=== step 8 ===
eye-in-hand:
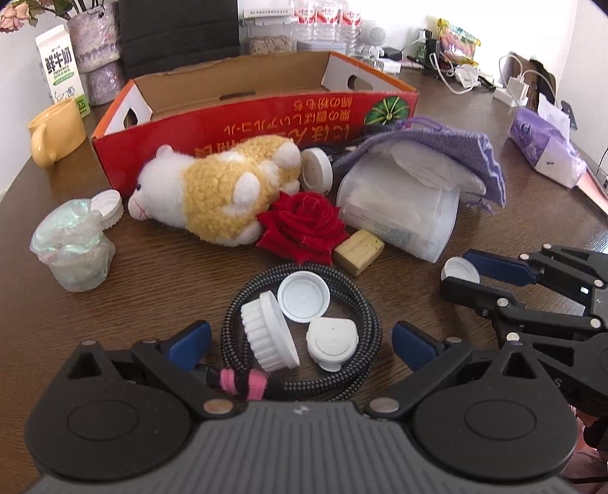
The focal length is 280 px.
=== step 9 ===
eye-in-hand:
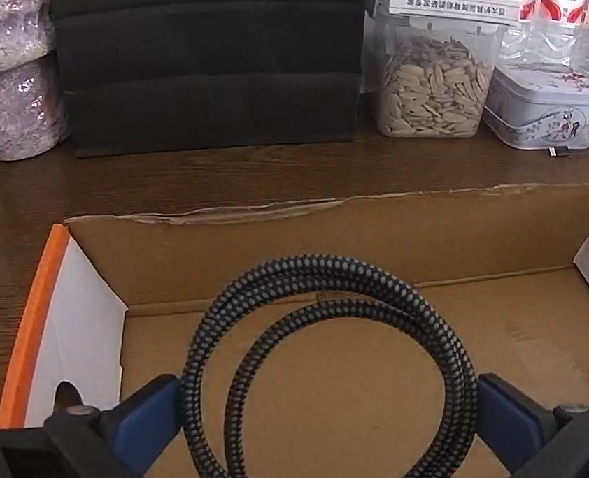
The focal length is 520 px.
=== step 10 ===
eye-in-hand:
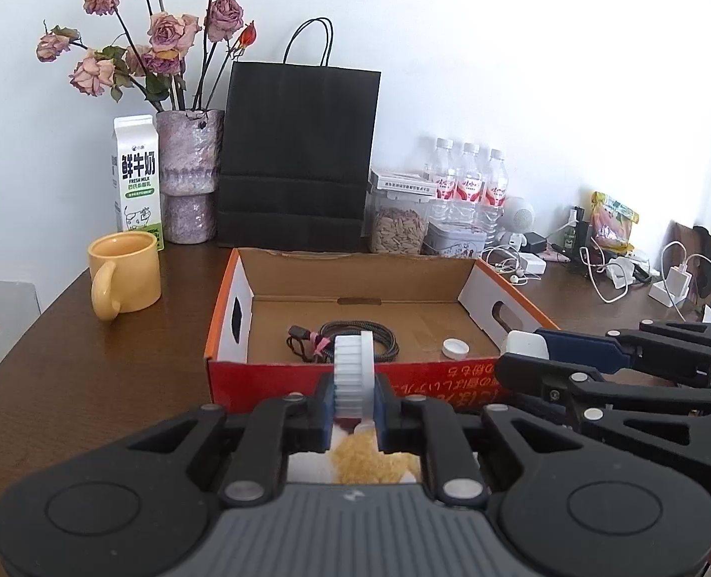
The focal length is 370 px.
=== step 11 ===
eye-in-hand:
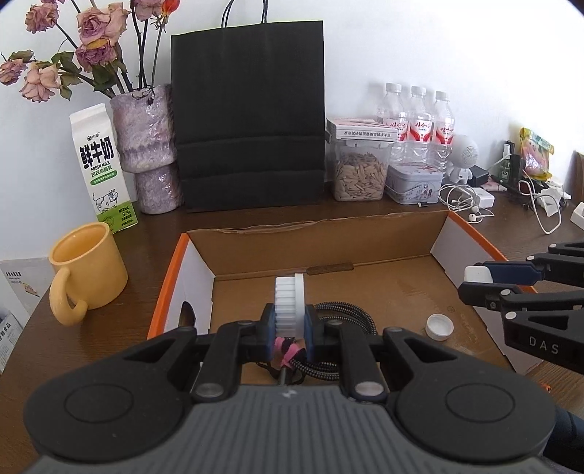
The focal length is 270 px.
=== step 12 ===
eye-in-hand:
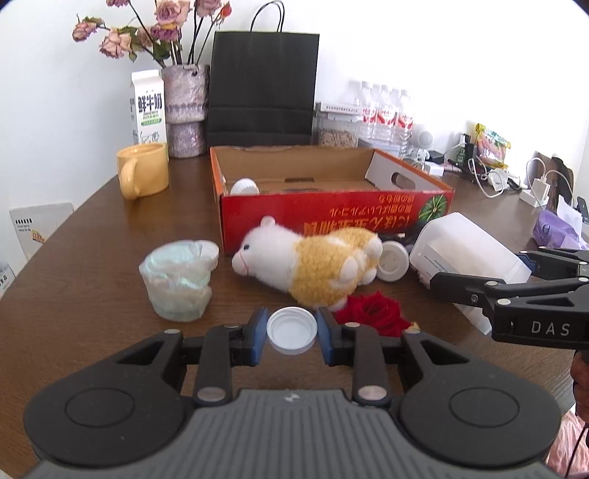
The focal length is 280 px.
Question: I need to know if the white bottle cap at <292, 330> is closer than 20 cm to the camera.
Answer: yep

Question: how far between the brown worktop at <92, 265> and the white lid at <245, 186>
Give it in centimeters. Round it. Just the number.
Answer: 23

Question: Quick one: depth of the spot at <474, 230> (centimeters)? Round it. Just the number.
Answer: 18

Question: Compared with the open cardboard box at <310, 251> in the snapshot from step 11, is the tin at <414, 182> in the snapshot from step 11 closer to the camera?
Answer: nope

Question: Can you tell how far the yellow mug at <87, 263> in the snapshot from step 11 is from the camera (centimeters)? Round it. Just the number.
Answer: 24

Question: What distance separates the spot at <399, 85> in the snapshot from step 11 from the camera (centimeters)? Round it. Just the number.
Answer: 45

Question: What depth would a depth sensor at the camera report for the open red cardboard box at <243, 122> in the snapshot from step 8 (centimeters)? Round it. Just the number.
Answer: 22

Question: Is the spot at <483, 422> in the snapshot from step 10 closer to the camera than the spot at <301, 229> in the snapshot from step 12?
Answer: yep

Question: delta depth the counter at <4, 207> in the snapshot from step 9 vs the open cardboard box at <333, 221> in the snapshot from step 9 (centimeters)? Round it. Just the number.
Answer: 11

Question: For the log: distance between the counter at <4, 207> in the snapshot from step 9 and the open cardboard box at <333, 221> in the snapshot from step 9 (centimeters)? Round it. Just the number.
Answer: 28

